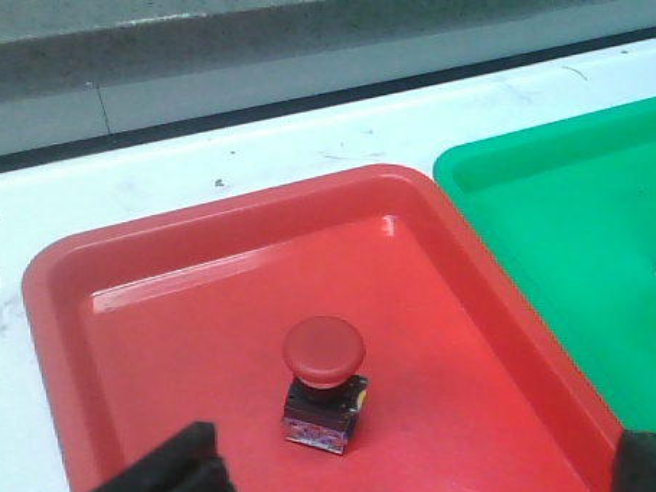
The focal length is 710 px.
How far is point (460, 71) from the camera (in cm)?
63.5
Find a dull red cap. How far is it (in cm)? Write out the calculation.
Location: (322, 349)
Edges: (293, 373), (353, 328)
Size in pixels = sqrt((353 - 293)**2 + (373 - 328)**2) = 75 px
Physical size ~ 3.6 cm
Distance = focal length * physical size / size in pixels = 710 * 3.6 / 75 = 34.1 cm
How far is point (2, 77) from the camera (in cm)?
43.9
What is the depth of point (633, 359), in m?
0.446
